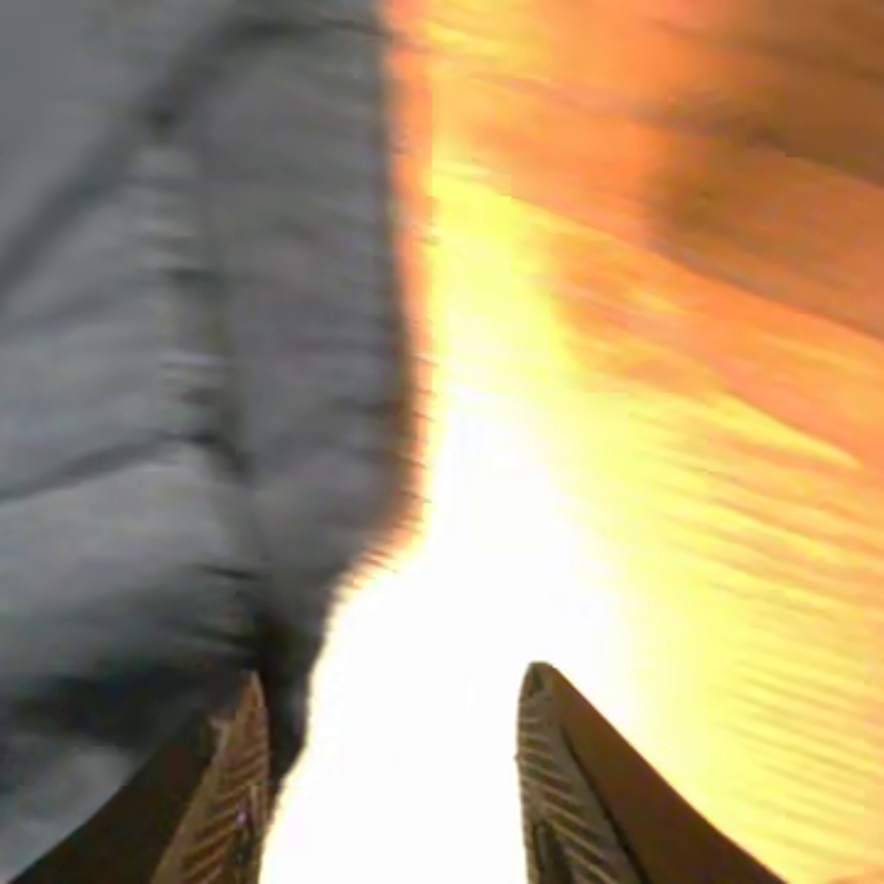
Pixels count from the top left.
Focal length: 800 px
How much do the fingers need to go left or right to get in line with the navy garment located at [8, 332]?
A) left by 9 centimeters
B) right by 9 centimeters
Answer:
A) left by 9 centimeters
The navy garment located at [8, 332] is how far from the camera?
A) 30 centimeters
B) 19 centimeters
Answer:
B) 19 centimeters
